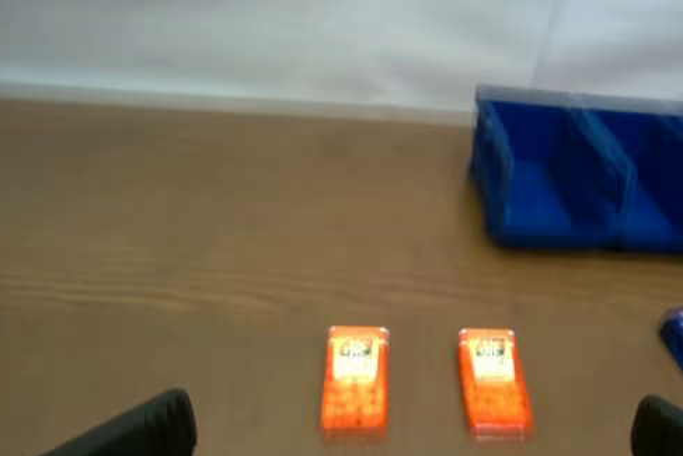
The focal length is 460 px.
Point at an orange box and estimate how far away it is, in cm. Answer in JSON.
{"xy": [495, 394], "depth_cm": 27.7}
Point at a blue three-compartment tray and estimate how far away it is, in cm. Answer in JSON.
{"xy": [607, 173], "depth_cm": 37.0}
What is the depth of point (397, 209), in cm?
42.6
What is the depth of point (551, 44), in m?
0.528
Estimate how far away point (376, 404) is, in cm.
26.4
